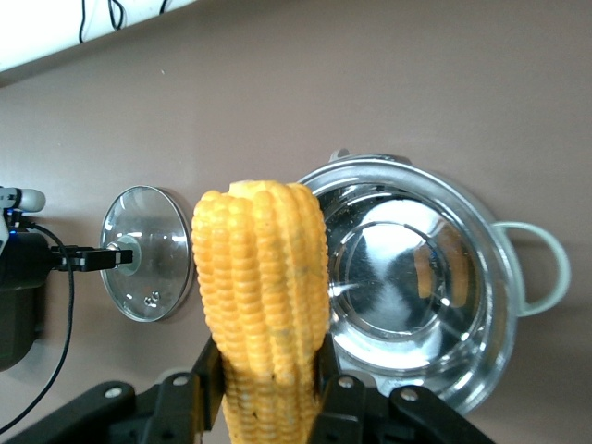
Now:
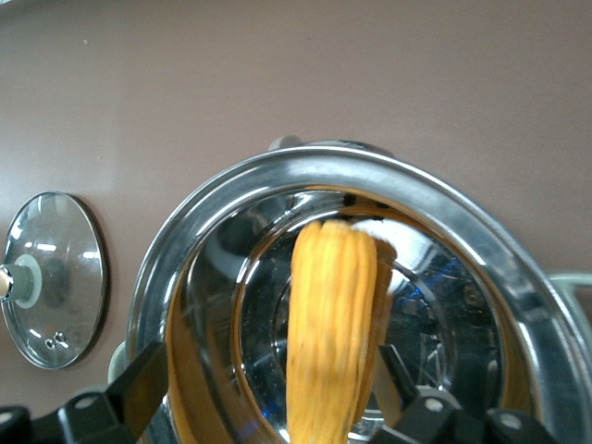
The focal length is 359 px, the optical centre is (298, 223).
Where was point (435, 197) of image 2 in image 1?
[431, 184]
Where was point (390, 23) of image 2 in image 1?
[404, 61]
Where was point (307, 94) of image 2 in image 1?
[345, 111]
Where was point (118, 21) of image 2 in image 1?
[191, 53]
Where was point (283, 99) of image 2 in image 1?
[327, 115]
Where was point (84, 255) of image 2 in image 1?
[173, 233]
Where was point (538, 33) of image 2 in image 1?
[504, 71]
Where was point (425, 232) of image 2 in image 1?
[429, 205]
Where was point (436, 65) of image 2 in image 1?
[436, 91]
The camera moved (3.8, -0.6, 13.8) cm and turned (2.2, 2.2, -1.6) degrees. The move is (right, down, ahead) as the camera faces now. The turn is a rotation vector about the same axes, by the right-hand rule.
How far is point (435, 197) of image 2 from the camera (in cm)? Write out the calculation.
Match in image 1: (431, 184)
Lens distortion: small
Corrected for the turn = (431, 184) rotated by (-2.2, -2.2, 1.6) degrees = (416, 202)
Shift in x = 416 - 435 = -19 px
Pixels from centre = 416 - 298 = 118 px
Depth = (focal length * move right - pixels from centre * move ahead) / shift = (359 * 3.8 - 118 * 13.8) / (-19) = (1364.2 - 1628.4) / (-19) = -264.2 / (-19) = 13.9 cm
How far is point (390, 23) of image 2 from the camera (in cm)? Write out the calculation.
Match in image 1: (404, 61)
Lens distortion: small
Corrected for the turn = (404, 61) rotated by (-2.2, -2.2, 1.6) degrees = (392, 82)
Shift in y = 82 - 23 = 59 px
Pixels from centre = 82 - 223 = -141 px
Depth = (focal length * move down - pixels from centre * move ahead) / shift = (359 * (-0.6) - (-141) * 13.8) / 59 = (-215.4 - (-1945.8)) / 59 = 1730.4 / 59 = 29.3 cm
